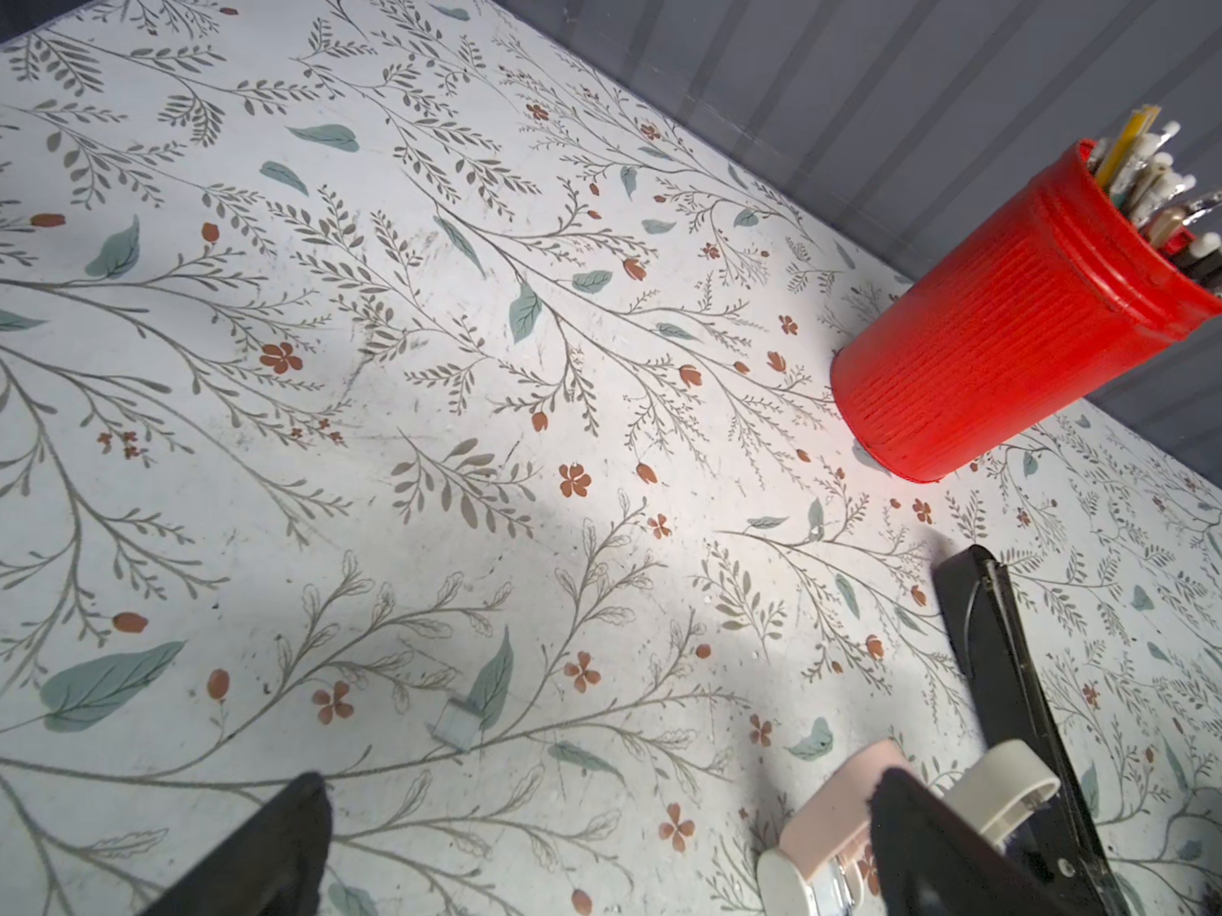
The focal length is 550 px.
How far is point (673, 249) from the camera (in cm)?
35.9
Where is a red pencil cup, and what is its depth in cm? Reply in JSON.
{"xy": [1051, 303], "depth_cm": 25.7}
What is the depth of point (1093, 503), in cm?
44.2
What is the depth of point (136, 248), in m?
0.21
